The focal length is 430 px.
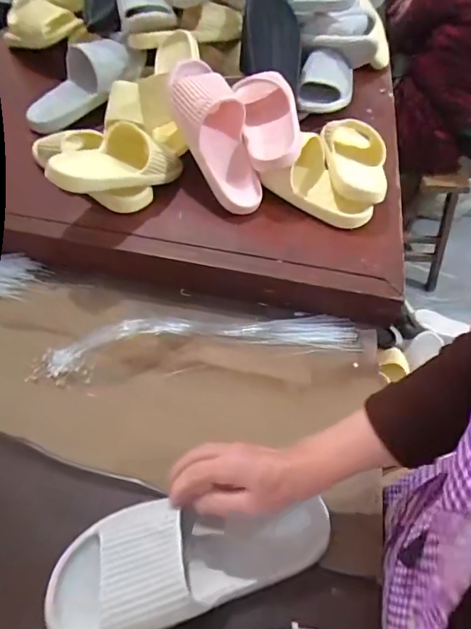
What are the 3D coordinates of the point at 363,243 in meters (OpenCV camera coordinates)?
(0.195, -0.108, 0.654)

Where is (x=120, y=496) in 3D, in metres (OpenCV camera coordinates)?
(-0.126, 0.199, 0.470)

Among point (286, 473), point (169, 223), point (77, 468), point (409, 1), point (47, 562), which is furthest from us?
point (409, 1)

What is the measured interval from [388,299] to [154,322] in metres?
0.32

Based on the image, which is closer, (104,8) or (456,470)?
(456,470)

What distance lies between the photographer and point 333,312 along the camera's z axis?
0.64 meters

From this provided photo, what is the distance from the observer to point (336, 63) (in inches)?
34.51

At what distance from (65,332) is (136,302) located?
10.9cm

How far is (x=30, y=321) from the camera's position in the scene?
2.014 feet

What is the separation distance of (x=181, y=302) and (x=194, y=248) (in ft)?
0.28

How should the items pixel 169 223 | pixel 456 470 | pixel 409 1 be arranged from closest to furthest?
pixel 456 470 < pixel 169 223 < pixel 409 1

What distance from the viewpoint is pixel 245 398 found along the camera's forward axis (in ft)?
1.82

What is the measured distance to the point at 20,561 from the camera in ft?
1.43

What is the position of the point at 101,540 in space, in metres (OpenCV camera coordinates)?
(-0.131, 0.220, 0.417)

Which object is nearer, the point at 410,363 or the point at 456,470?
the point at 456,470

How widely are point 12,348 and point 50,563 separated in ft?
0.96

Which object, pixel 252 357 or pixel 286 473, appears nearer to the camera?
pixel 286 473

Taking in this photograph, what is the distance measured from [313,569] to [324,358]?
0.835 ft

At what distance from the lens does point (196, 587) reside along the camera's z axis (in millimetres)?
402

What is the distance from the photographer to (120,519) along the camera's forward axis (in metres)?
0.42

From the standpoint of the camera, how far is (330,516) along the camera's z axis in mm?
460

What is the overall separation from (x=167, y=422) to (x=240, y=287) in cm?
21.9

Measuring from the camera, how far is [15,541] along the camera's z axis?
17.56 inches
